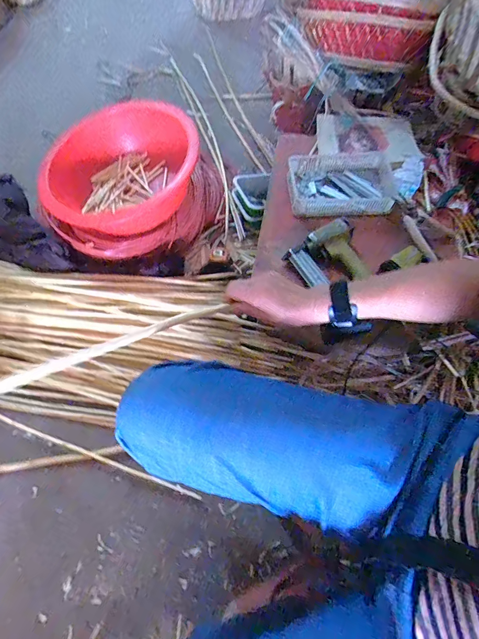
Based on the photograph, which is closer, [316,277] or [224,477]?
[224,477]

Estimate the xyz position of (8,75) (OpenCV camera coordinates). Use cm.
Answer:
(-103.4, -109.0, 152.5)

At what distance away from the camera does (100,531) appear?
72.6 cm

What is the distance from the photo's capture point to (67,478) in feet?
2.508

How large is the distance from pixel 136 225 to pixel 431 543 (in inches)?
35.87

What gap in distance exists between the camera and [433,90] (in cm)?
85.7

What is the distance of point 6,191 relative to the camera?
100.3 cm

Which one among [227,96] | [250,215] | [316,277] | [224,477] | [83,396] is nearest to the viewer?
[224,477]

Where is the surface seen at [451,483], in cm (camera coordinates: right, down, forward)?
(21.8, 16.9, 35.1)

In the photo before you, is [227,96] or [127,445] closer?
[127,445]

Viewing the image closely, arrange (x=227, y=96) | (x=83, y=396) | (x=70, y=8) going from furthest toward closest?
1. (x=70, y=8)
2. (x=227, y=96)
3. (x=83, y=396)

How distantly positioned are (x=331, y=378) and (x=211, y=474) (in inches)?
22.43

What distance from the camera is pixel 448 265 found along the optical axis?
400 millimetres

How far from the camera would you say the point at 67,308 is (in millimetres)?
838

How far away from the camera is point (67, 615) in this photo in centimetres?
66.2

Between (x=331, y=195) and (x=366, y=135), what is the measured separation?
10.90 inches

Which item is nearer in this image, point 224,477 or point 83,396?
point 224,477

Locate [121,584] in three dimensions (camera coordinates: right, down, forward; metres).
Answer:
(-0.236, 0.532, 0.684)

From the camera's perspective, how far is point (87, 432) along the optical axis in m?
0.789

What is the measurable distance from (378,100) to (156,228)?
75.4 centimetres

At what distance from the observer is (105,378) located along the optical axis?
0.825 m

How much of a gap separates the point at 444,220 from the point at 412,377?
382 mm

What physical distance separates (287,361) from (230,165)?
31.15 inches
